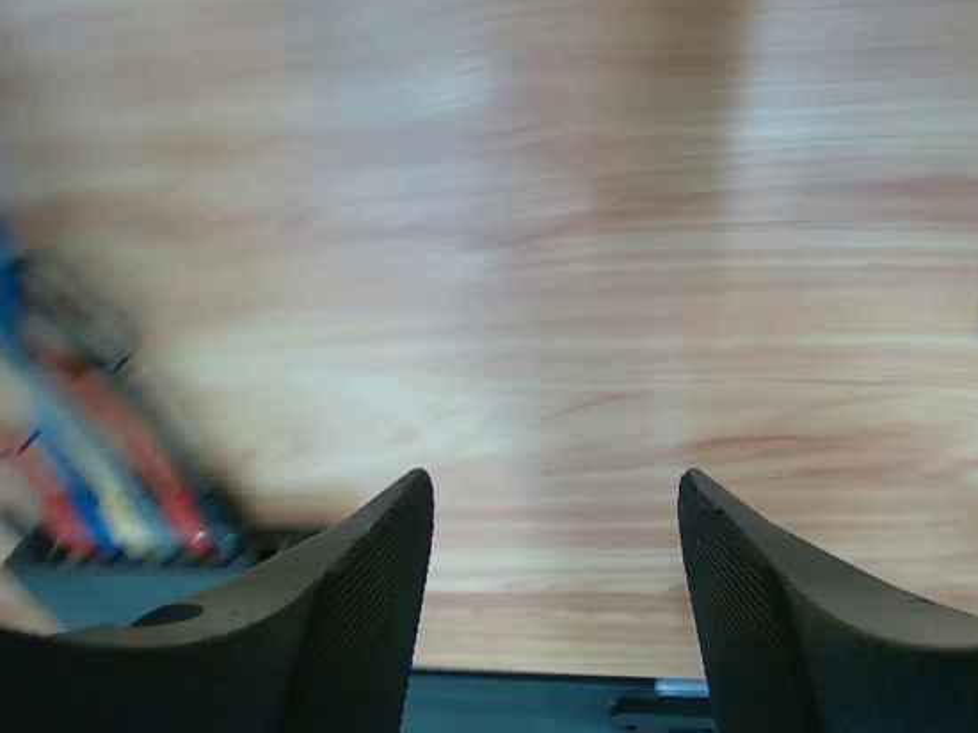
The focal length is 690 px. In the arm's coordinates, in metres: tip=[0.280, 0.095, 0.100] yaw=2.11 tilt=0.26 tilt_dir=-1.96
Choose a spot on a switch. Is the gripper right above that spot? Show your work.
Switch: at (104, 586)
Where the gripper would land: (600, 291)
Offset right in the image ~ -0.225 m
Offset up in the image ~ -0.160 m
Image right, in the arm's axes = (cos(yaw), sin(yaw)) = (cos(2.11), sin(2.11)) = (-0.513, 0.858)
Image up, in the arm's axes = (-sin(yaw), cos(yaw)) = (-0.858, -0.513)
Move = offset right * image right + offset up * image up = -0.225 * (-0.513, 0.858) + (-0.160) * (-0.858, -0.513) = (0.253, -0.111) m
Target = tip + move = (0.280, 0.095) + (0.253, -0.111) = (0.533, -0.016) m
Distance to move = sqrt(0.253**2 + (-0.111)**2) = 0.276 m
Lined up (within 0.02 m)? 0.276 >= 0.02, so no
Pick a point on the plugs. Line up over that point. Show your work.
Plugs: at (118, 499)
Where the gripper would land: (600, 291)
Offset right in the image ~ -0.219 m
Offset up in the image ~ -0.124 m
Image right, in the arm's axes = (cos(yaw), sin(yaw)) = (cos(2.11), sin(2.11)) = (-0.513, 0.858)
Image up, in the arm's axes = (-sin(yaw), cos(yaw)) = (-0.858, -0.513)
Move = offset right * image right + offset up * image up = -0.219 * (-0.513, 0.858) + (-0.124) * (-0.858, -0.513) = (0.219, -0.124) m
Target = tip + move = (0.280, 0.095) + (0.219, -0.124) = (0.499, -0.029) m
Distance to move = sqrt(0.219**2 + (-0.124)**2) = 0.252 m
Already lined up (within 0.02 m)? 0.252 >= 0.02, so no
